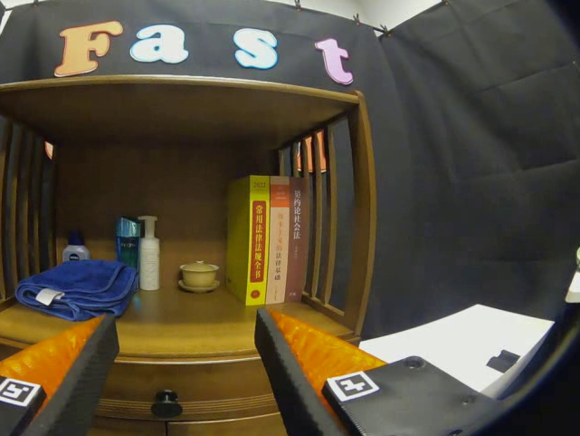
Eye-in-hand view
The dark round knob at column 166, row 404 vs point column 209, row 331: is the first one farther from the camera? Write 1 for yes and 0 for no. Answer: 0
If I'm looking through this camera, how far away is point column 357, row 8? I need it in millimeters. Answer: 1487
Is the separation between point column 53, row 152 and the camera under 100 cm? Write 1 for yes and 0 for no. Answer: 1
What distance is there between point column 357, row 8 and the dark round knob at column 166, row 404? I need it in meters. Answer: 2.36
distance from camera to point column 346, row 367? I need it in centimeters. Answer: 9
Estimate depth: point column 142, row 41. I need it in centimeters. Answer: 85
